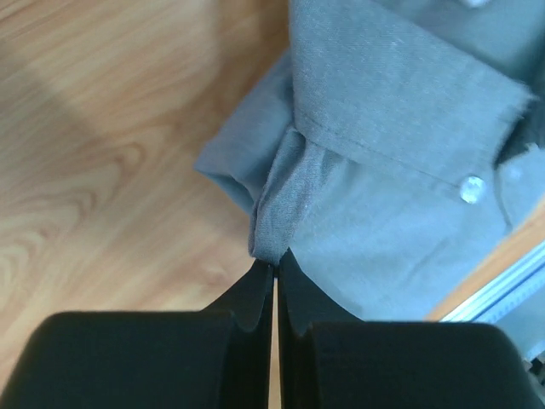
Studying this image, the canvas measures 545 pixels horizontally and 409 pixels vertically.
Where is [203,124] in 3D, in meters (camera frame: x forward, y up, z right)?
(0.147, 0.036, -0.033)

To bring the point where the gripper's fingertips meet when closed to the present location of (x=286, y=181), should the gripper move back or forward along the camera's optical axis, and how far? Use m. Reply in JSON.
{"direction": "back", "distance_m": 0.028}

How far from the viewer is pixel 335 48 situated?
11.2 cm

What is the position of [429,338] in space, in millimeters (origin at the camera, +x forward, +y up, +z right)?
(32, -13, 15)

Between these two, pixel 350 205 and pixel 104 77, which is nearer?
pixel 104 77

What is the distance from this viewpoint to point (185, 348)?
0.031 metres

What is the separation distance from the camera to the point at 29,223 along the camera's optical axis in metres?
0.138

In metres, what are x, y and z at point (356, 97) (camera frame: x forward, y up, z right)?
(0.119, 0.039, 0.028)

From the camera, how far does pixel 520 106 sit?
0.136m

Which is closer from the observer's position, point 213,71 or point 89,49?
point 89,49

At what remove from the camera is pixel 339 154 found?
134 mm

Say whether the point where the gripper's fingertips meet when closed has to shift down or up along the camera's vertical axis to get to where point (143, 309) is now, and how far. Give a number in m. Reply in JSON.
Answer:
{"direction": "down", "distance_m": 0.039}

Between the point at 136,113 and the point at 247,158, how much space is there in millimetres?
48

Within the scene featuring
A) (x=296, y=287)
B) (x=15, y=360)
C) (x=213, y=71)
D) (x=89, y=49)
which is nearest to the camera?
(x=296, y=287)

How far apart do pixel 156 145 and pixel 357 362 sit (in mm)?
134

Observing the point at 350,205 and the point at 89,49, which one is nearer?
the point at 89,49

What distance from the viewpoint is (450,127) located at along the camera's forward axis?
133mm

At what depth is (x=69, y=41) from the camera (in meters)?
0.112

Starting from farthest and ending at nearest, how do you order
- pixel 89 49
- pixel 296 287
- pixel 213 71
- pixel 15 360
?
pixel 15 360
pixel 213 71
pixel 89 49
pixel 296 287

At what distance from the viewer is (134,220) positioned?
6.21 inches

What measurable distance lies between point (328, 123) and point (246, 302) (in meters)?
0.070

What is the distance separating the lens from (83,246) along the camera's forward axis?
153mm

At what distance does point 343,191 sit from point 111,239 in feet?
0.367

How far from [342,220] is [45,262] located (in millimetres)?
139

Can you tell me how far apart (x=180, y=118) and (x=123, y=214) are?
0.173 ft

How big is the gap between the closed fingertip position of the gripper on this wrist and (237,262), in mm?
59

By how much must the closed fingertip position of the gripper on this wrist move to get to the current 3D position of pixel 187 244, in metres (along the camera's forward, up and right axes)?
(0.030, 0.000, -0.047)
